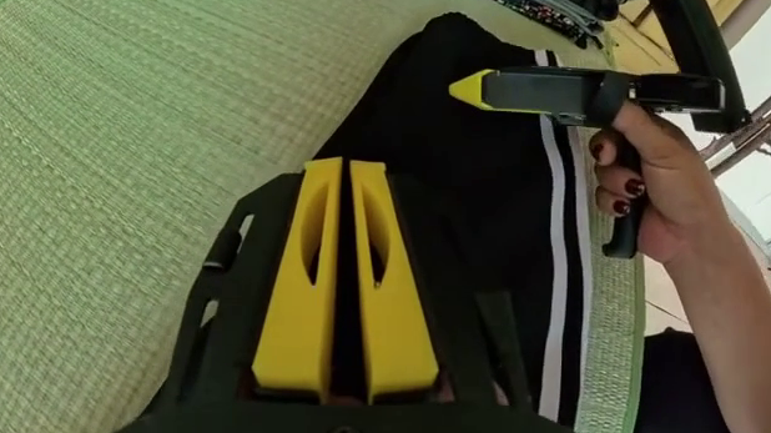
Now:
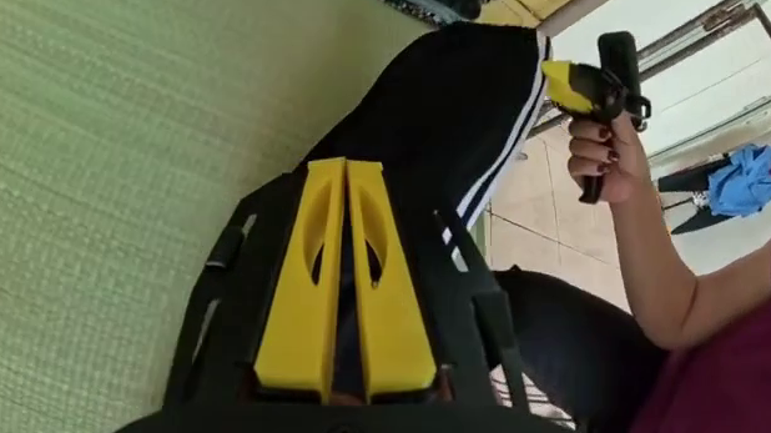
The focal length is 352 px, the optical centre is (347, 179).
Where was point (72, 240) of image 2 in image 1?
[59, 199]
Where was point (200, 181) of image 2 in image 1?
[232, 159]
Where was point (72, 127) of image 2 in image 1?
[104, 85]
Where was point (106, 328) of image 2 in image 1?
[57, 314]
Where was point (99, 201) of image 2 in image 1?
[102, 163]
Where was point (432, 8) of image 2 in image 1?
[561, 7]
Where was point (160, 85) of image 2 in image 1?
[214, 53]
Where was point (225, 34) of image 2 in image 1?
[304, 13]
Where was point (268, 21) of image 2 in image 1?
[360, 6]
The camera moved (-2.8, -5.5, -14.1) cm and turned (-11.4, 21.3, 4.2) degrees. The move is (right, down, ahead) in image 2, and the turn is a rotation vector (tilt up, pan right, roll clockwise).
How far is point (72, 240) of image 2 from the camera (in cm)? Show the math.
Match in image 1: (59, 199)
Lens distortion: too large to triangulate
Estimated depth ≈ 26.0 cm
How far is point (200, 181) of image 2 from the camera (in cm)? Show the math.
Match in image 1: (232, 159)
Lens distortion: too large to triangulate
Estimated depth ≈ 34.7 cm
